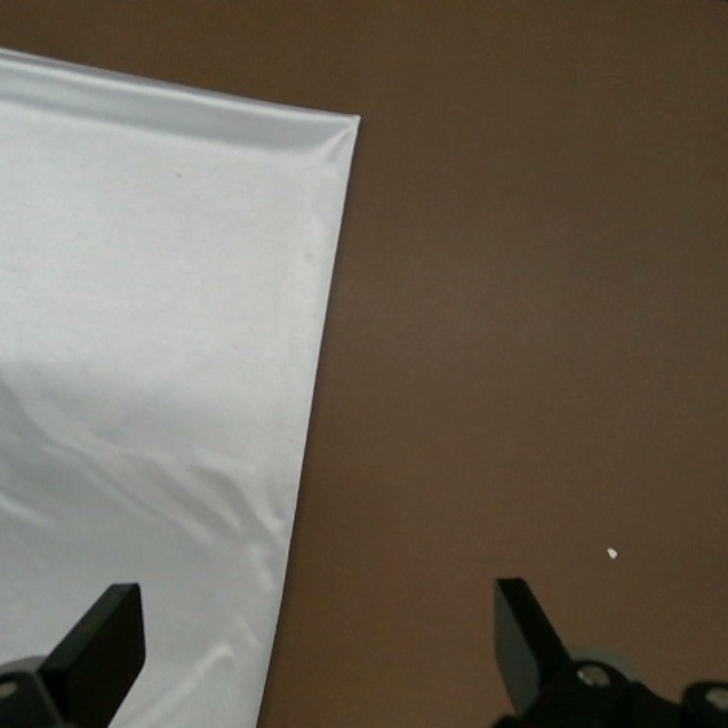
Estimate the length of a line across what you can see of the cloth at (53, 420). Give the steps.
Physical size ≈ 53.0 cm
Edges: (15, 657), (110, 72)
Size in the image = √((110 − 15)² + (657 − 72)²) = 593 px
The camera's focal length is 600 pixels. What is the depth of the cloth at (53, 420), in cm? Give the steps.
Distance from the camera = focal length × physical size / size in the image = 600 × 53.0 / 593 = 53.6 cm
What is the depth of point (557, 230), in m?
0.55
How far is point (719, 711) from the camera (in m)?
0.09
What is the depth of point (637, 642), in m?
0.57
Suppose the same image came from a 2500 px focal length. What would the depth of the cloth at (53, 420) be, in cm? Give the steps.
Distance from the camera = focal length × physical size / size in the image = 2500 × 53.0 / 593 = 223.4 cm
